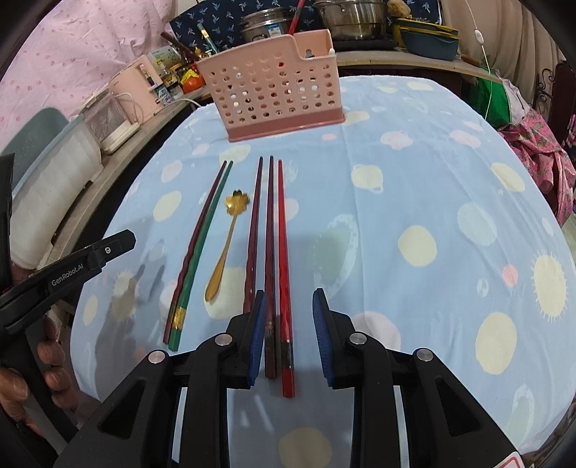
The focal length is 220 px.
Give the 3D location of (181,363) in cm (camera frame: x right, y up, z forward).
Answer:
(-4.1, -4.7, 6.9)

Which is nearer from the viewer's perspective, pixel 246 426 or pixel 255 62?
pixel 246 426

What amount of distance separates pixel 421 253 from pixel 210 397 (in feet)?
0.537

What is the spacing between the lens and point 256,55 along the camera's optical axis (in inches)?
8.10

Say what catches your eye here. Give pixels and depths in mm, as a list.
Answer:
- gold flower-shaped spoon (226,241): 206 mm
- pink perforated utensil holder (273,95): 260 mm
- light blue dotted cloth (432,201): 171 mm
- green chopstick (199,246): 209 mm

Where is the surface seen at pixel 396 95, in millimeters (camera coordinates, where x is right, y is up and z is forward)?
(200, 272, 314)

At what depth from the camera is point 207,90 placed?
633 millimetres

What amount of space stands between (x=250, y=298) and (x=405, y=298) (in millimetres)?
114

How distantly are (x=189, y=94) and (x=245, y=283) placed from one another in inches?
29.45

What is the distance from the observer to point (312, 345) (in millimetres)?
137

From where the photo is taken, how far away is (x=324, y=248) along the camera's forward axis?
0.577 ft

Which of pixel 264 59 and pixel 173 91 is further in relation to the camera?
pixel 173 91

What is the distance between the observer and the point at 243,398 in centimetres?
12.4

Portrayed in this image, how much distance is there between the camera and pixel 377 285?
14.8 cm

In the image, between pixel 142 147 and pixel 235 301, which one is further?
pixel 142 147

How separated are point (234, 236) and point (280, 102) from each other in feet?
0.651

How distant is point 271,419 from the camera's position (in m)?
0.112

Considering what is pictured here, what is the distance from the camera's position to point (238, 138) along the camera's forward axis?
31.3cm
